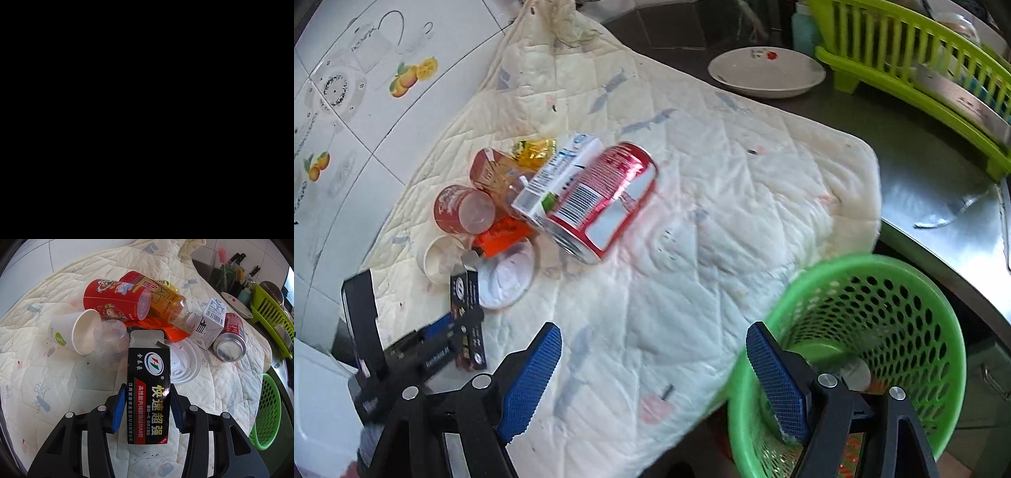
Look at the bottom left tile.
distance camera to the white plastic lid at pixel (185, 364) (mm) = 177
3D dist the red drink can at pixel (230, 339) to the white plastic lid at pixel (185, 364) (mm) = 89
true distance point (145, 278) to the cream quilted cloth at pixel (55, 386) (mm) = 256
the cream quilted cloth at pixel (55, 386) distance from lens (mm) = 131
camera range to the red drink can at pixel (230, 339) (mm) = 147
